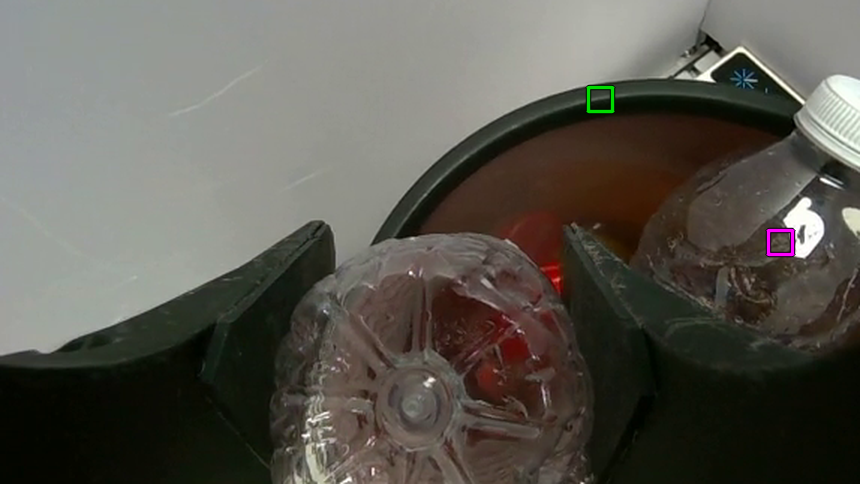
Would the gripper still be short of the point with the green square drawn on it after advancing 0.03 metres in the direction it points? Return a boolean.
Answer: true
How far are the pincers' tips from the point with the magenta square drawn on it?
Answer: About 0.089 metres straight-line.
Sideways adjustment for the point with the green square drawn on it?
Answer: Best guess: 0.050 metres right.
